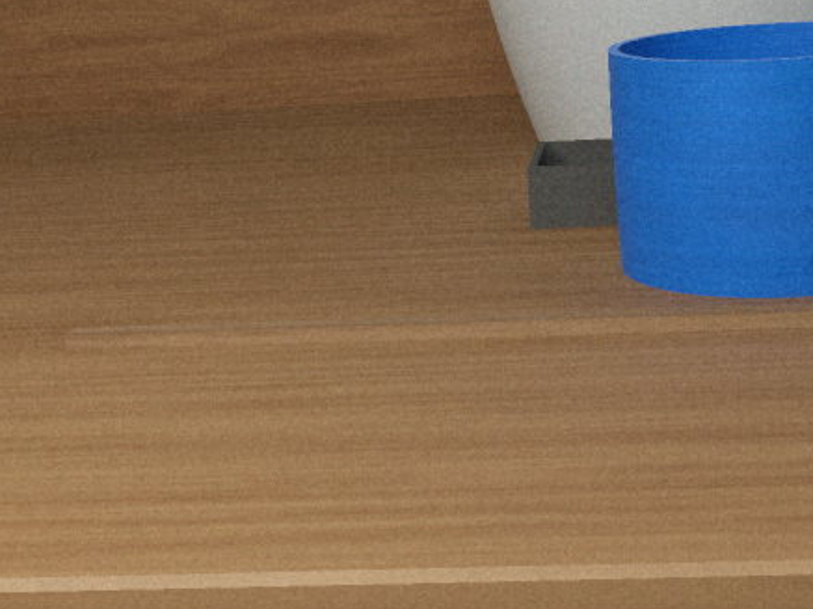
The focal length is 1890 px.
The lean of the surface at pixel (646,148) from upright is 1°.
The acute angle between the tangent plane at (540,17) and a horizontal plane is 77°.
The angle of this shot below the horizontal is 14°.
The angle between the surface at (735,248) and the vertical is 2°.
